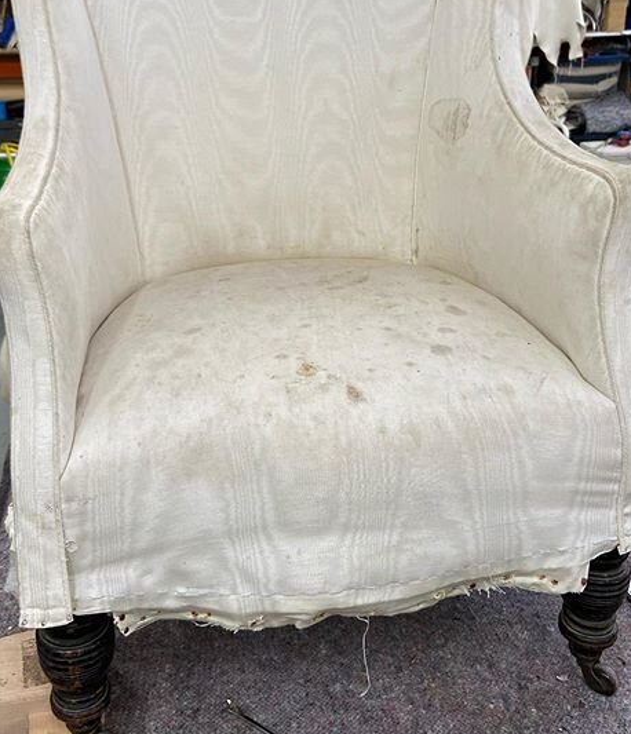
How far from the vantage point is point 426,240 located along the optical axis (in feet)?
3.94

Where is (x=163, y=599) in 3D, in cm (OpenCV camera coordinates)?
(-14, 22, 79)

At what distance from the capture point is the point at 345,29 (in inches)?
46.3

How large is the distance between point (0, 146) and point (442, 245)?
106 inches

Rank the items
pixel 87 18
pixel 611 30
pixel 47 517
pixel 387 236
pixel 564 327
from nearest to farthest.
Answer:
pixel 47 517, pixel 564 327, pixel 87 18, pixel 387 236, pixel 611 30

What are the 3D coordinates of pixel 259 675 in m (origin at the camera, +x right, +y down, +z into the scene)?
(-0.07, 0.36, 0.99)

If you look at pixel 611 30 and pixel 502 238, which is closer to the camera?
pixel 502 238

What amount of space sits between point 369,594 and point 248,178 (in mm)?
637

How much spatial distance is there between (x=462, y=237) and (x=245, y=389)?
0.45 m

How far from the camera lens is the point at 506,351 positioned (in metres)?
0.86

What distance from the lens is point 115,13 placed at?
108 centimetres

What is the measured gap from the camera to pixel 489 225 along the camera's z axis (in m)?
1.02

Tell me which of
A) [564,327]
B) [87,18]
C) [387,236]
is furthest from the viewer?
[387,236]

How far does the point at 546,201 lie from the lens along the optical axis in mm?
899

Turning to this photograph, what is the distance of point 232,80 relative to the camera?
1169 millimetres

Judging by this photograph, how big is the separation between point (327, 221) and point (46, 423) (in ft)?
2.02

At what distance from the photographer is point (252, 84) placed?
3.86 ft

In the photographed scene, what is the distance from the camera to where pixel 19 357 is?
75 cm

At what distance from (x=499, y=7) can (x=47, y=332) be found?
27.4 inches

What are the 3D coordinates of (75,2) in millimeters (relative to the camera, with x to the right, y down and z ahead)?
(-294, -446, 994)

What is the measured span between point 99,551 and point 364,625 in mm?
436

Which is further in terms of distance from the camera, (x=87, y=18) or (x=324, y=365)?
(x=87, y=18)
